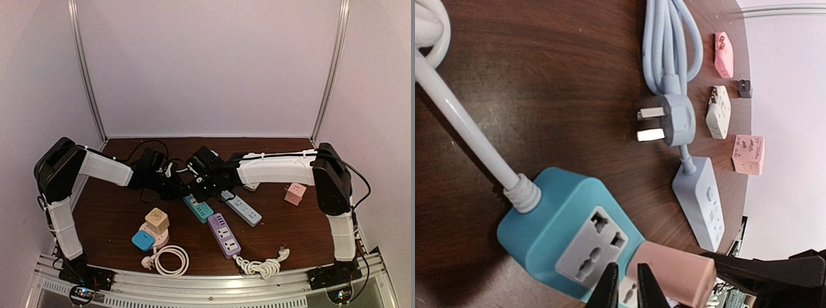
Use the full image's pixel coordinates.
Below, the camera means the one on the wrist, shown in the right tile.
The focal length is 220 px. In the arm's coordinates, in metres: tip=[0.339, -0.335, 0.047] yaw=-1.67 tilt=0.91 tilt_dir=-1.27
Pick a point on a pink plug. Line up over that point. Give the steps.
Pink plug: pixel (679, 276)
Where the gripper would land: (610, 264)
Offset right in the picture ≈ 0.015 m
Offset up in the picture ≈ -0.002 m
Picture right, in the arm's axes = (cos(yaw), sin(yaw)) = (cos(-1.67), sin(-1.67)) = (-0.099, -0.995)
Picture up, in the arm's axes = (-sin(yaw), cos(yaw)) = (0.995, -0.099)
Move = offset right × picture right + offset up × picture up = 0.015 × (-0.099, -0.995) + (-0.002) × (0.995, -0.099) = (-0.003, -0.015) m
Goal = tip + move = (0.339, -0.335) + (-0.003, -0.015) = (0.336, -0.350) m
Length of the move = √((-0.003)² + (-0.015)²) = 0.015 m
Lined up to begin with (within 0.02 m)? 0.015 < 0.02, so yes
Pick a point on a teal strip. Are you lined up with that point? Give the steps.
Teal strip: pixel (559, 218)
Where the gripper would land: (610, 264)
Offset right in the picture ≈ -0.027 m
Offset up in the picture ≈ 0.033 m
Picture right, in the arm's axes = (cos(yaw), sin(yaw)) = (cos(-1.67), sin(-1.67)) = (-0.099, -0.995)
Picture up, in the arm's axes = (-sin(yaw), cos(yaw)) = (0.995, -0.099)
Move = offset right × picture right + offset up × picture up = -0.027 × (-0.099, -0.995) + 0.033 × (0.995, -0.099) = (0.036, 0.024) m
Goal = tip + move = (0.339, -0.335) + (0.036, 0.024) = (0.375, -0.311) m
Length of the move = √(0.036² + 0.024²) = 0.043 m
Lined up (within 0.02 m)? 0.043 ≥ 0.02, so no
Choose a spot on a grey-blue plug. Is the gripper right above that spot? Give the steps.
Grey-blue plug: pixel (671, 122)
Where the gripper would land: (610, 264)
Offset right in the picture ≈ 0.053 m
Offset up in the picture ≈ 0.072 m
Picture right, in the arm's axes = (cos(yaw), sin(yaw)) = (cos(-1.67), sin(-1.67)) = (-0.099, -0.995)
Picture up, in the arm's axes = (-sin(yaw), cos(yaw)) = (0.995, -0.099)
Move = offset right × picture right + offset up × picture up = 0.053 × (-0.099, -0.995) + 0.072 × (0.995, -0.099) = (0.066, -0.060) m
Goal = tip + move = (0.339, -0.335) + (0.066, -0.060) = (0.405, -0.395) m
Length of the move = √(0.066² + (-0.060)²) = 0.089 m
Lined up (within 0.02 m)? 0.089 ≥ 0.02, so no
